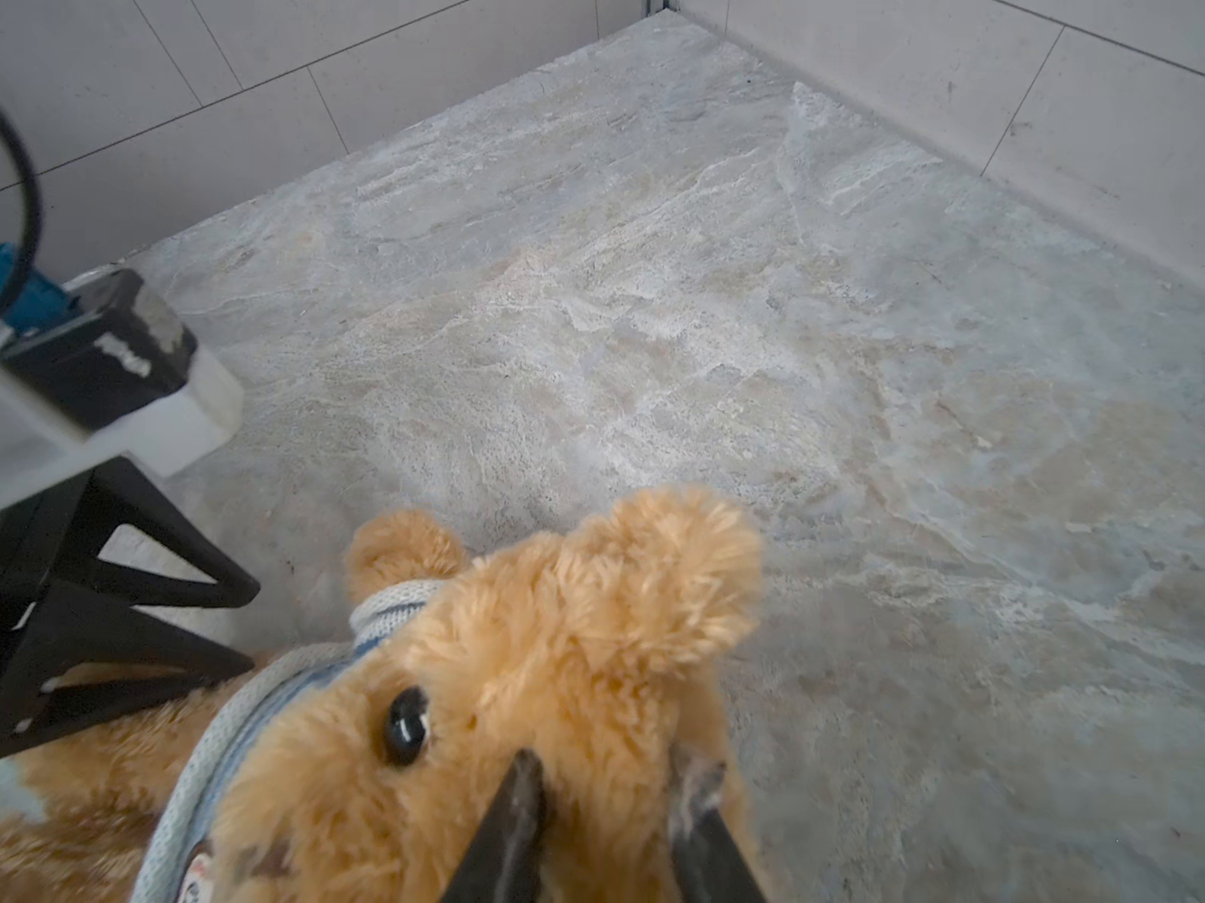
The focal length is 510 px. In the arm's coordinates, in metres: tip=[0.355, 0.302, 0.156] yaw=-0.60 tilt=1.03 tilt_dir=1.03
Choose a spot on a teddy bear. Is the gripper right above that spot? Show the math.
Teddy bear: pixel (542, 653)
Spot straight below the gripper: (582, 776)
Error right in the picture ≈ -0.008 m
Error up in the picture ≈ 0.020 m
Picture right, in the arm's axes = (cos(yaw), sin(yaw)) = (cos(-0.60), sin(-0.60)) = (0.825, -0.565)
Picture up, in the arm's axes = (-sin(yaw), cos(yaw)) = (0.565, 0.825)
Move = error right * picture right + error up * picture up = -0.008 * (0.825, -0.565) + 0.020 * (0.565, 0.825) = (0.005, 0.021) m
Goal = tip + move = (0.355, 0.302) + (0.005, 0.021) = (0.360, 0.323) m
Length of the move = sqrt(0.005^2 + 0.021^2) = 0.022 m
Lined up (within 0.02 m)? 0.022 >= 0.02, so no
